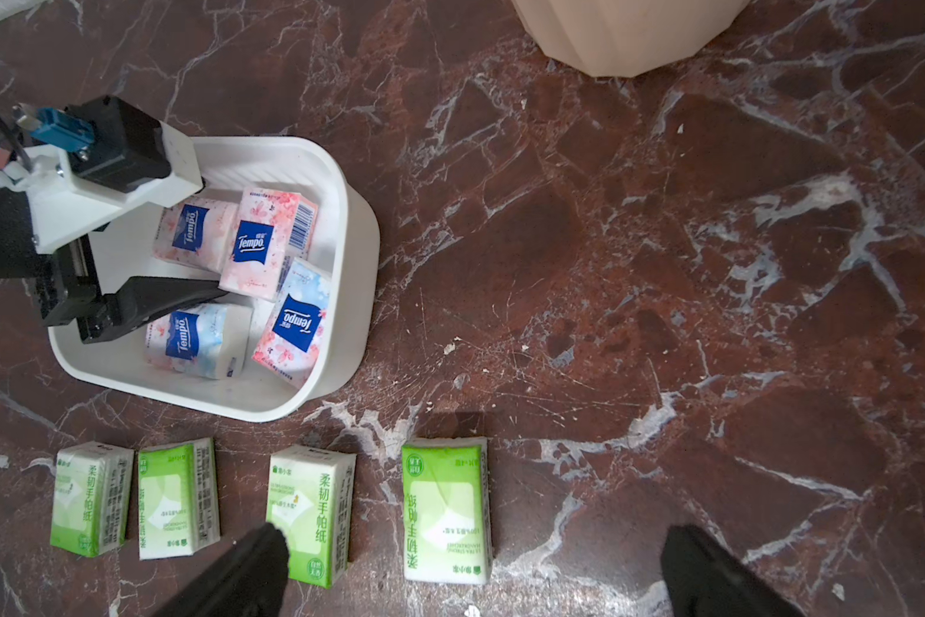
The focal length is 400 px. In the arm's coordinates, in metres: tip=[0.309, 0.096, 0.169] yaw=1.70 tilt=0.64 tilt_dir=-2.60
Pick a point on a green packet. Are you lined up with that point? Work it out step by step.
Green packet: at (445, 463)
Spot straight below the gripper: (550, 430)
Error right in the image ≈ -0.059 m
Error up in the image ≈ -0.018 m
Image right, in the arm's axes = (cos(yaw), sin(yaw)) = (cos(1.70), sin(1.70)) = (-0.129, 0.992)
Image up, in the arm's axes = (-sin(yaw), cos(yaw)) = (-0.992, -0.129)
Move = error right * image right + error up * image up = -0.059 * (-0.129, 0.992) + (-0.018) * (-0.992, -0.129) = (0.025, -0.056) m
Target = tip + move = (0.309, 0.096) + (0.025, -0.056) = (0.334, 0.040) m
Distance to move = sqrt(0.025^2 + (-0.056)^2) = 0.061 m
Lined up (within 0.02 m)? 0.061 >= 0.02, so no
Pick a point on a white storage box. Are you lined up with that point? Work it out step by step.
White storage box: at (284, 164)
Spot straight below the gripper: (550, 430)
Error right in the image ≈ -0.164 m
Error up in the image ≈ 0.158 m
Image right, in the arm's axes = (cos(yaw), sin(yaw)) = (cos(1.70), sin(1.70)) = (-0.129, 0.992)
Image up, in the arm's axes = (-sin(yaw), cos(yaw)) = (-0.992, -0.129)
Move = error right * image right + error up * image up = -0.164 * (-0.129, 0.992) + 0.158 * (-0.992, -0.129) = (-0.136, -0.183) m
Target = tip + move = (0.309, 0.096) + (-0.136, -0.183) = (0.173, -0.087) m
Distance to move = sqrt((-0.136)^2 + (-0.183)^2) = 0.228 m
Lined up (within 0.02 m)? 0.228 >= 0.02, so no
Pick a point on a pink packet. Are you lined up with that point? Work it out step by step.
Pink packet: at (198, 225)
Spot straight below the gripper: (550, 430)
Error right in the image ≈ -0.263 m
Error up in the image ≈ 0.135 m
Image right, in the arm's axes = (cos(yaw), sin(yaw)) = (cos(1.70), sin(1.70)) = (-0.129, 0.992)
Image up, in the arm's axes = (-sin(yaw), cos(yaw)) = (-0.992, -0.129)
Move = error right * image right + error up * image up = -0.263 * (-0.129, 0.992) + 0.135 * (-0.992, -0.129) = (-0.100, -0.278) m
Target = tip + move = (0.309, 0.096) + (-0.100, -0.278) = (0.209, -0.182) m
Distance to move = sqrt((-0.100)^2 + (-0.278)^2) = 0.295 m
Lined up (within 0.02 m)? 0.295 >= 0.02, so no
